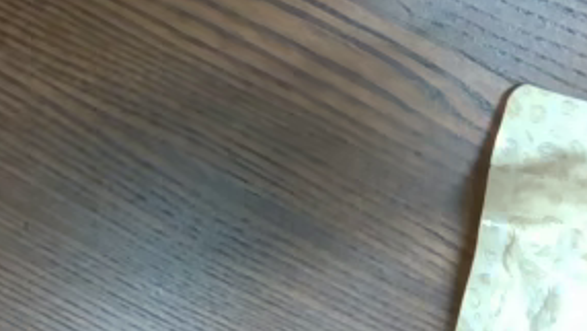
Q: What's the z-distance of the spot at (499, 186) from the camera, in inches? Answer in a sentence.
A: That's 8.2 inches.
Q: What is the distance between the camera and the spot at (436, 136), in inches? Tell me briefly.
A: Roughly 8.6 inches.
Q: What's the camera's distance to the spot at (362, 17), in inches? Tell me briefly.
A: Looks like 8.3 inches.
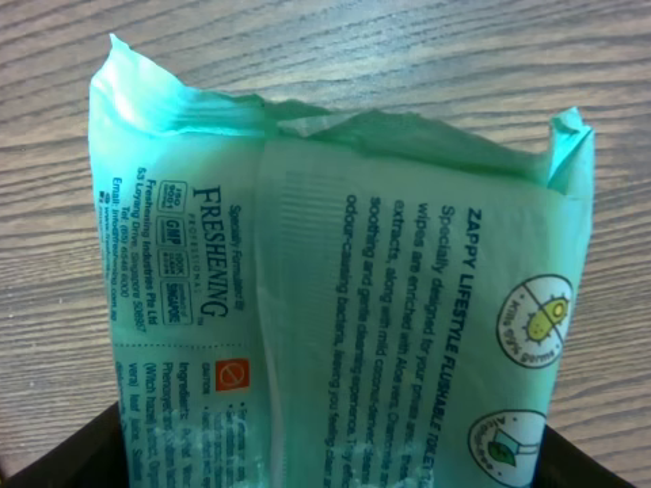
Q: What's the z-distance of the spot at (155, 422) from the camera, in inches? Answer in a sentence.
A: That's 2.7 inches.
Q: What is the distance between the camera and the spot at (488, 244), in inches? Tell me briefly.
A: Roughly 2.2 inches.
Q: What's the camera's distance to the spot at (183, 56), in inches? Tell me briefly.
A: Looks like 7.4 inches.
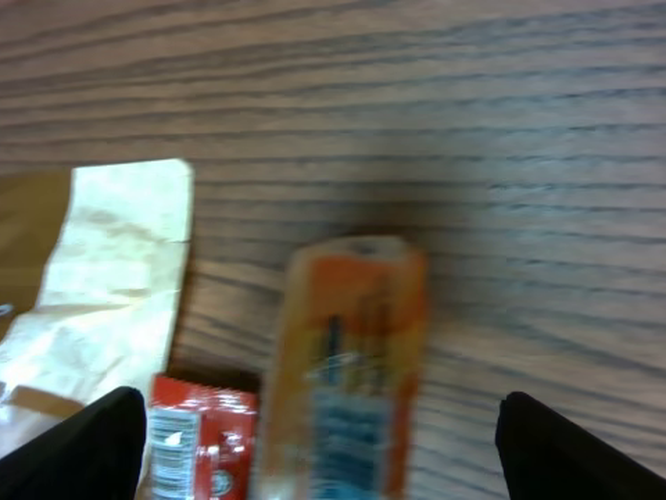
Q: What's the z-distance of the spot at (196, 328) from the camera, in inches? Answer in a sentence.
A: That's 5.8 inches.
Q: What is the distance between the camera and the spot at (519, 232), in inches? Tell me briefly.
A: Roughly 4.9 inches.
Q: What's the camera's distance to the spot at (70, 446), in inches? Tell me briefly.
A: Looks like 2.7 inches.
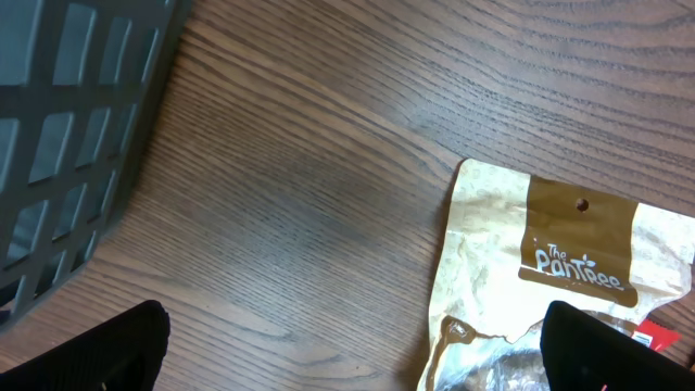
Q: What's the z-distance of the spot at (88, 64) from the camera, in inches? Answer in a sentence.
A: That's 4.9 inches.
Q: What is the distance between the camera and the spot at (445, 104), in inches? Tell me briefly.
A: Roughly 8.1 inches.
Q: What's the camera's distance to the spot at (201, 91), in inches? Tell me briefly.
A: Looks like 8.4 inches.
